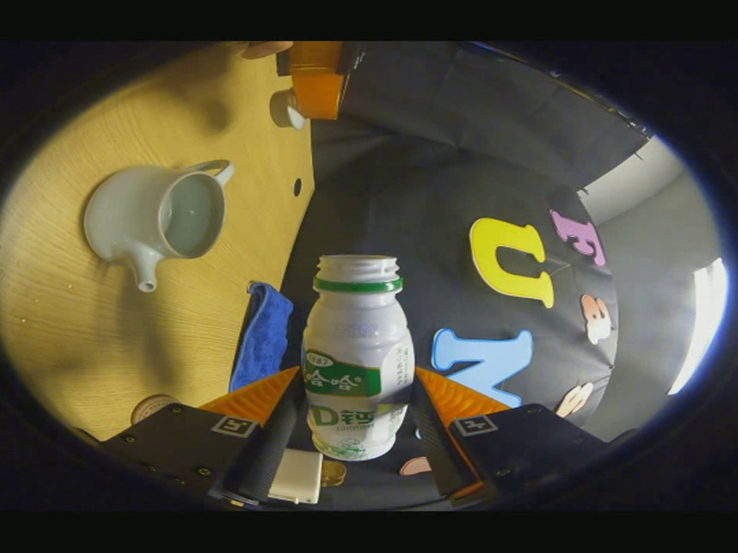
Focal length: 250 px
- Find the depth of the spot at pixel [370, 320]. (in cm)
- ~11.0 cm.
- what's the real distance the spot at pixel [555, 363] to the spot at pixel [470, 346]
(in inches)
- ~11.7 in.
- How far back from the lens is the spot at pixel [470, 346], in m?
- ~0.497 m.
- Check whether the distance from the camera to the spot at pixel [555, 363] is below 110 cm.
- Yep.
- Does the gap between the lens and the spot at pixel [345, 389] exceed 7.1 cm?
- Yep.
